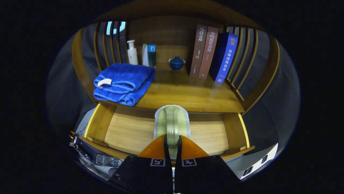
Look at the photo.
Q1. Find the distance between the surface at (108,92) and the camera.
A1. 20.8 cm

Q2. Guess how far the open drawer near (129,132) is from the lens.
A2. 28.0 cm

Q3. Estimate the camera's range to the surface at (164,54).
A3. 42.4 cm

